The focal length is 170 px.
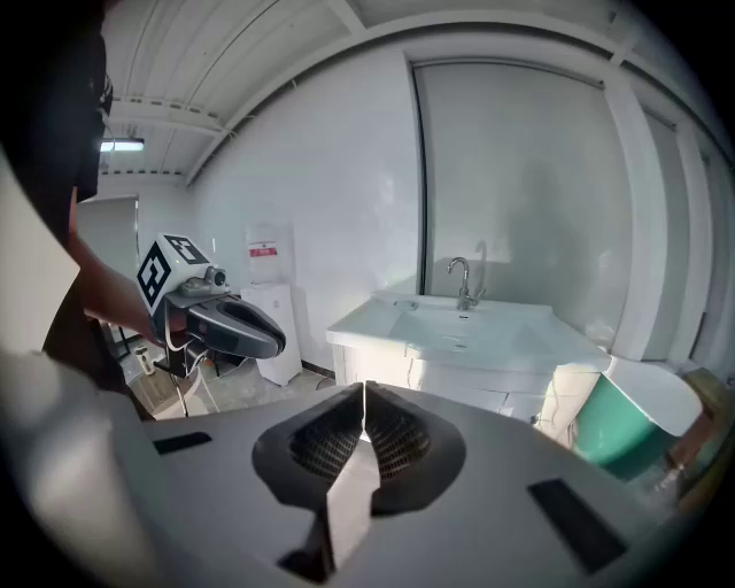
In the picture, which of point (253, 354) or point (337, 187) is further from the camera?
point (337, 187)

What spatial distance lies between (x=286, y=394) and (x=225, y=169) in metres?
2.45

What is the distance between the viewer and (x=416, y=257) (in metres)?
0.87

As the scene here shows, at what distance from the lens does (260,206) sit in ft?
4.07

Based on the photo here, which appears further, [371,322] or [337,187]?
[337,187]

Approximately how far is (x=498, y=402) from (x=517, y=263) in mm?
748

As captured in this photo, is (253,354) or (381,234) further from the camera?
(381,234)

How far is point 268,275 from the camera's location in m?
1.22

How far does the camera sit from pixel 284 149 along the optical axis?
3.385 feet

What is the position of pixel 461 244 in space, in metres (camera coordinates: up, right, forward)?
(0.282, 0.521, 0.879)

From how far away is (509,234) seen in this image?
76.1 cm

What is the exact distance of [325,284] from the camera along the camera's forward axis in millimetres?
1144

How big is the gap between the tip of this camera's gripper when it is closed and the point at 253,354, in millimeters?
122

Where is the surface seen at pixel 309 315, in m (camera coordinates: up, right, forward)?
(-0.159, -0.442, 1.276)

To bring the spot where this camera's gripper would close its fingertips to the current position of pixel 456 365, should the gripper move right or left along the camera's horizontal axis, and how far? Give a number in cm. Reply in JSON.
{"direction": "right", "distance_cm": 26.7}

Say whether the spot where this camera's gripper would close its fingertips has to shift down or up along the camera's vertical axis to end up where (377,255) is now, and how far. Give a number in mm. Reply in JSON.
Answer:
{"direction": "up", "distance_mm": 270}

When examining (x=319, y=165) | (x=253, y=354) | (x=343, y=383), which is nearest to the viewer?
(x=253, y=354)

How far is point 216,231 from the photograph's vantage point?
165.8 centimetres

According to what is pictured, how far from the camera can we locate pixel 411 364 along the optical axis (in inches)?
20.29

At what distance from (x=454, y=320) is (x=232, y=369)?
1.96 metres

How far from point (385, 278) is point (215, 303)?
2.790ft

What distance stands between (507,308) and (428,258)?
1.631 ft

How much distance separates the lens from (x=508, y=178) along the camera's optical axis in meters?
0.68

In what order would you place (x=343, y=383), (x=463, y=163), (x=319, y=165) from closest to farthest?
(x=343, y=383), (x=463, y=163), (x=319, y=165)

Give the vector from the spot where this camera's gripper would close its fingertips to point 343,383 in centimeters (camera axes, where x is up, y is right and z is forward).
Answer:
(-30.6, -8.9, 54.7)

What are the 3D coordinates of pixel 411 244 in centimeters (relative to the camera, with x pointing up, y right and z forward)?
(26.1, 22.8, 86.1)

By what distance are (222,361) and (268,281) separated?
1.11m
